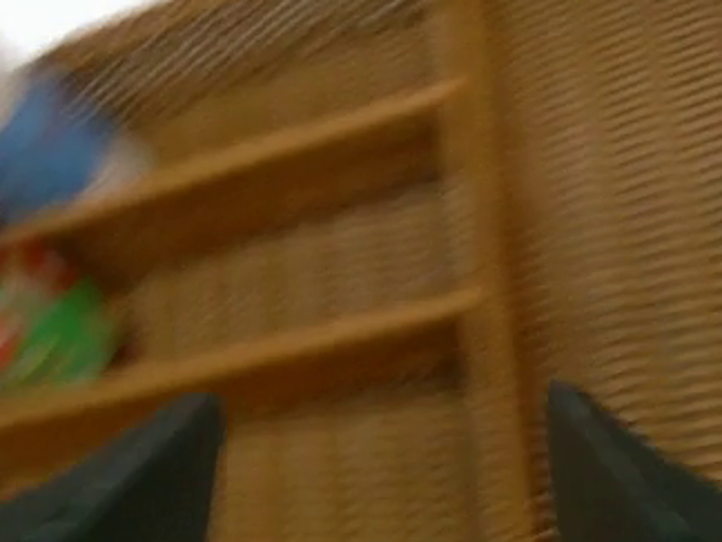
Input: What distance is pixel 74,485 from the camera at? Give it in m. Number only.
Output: 0.101
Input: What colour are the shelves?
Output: The shelves are brown.
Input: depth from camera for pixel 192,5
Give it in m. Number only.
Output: 0.403
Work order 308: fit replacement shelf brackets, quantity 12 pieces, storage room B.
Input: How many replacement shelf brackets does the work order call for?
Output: The work order calls for 12 pieces.
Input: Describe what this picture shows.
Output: It is a blurry, tilted view of brown wooden shelves with a few colourful items at the left, a ridged brown surface at the right and dark gripper fingers at the bottom.
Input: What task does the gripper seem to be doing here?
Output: The gripper seems to be near some wooden shelves, but the photo is too blurry to tell what the task is.
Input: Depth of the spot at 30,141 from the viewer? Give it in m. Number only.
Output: 0.376
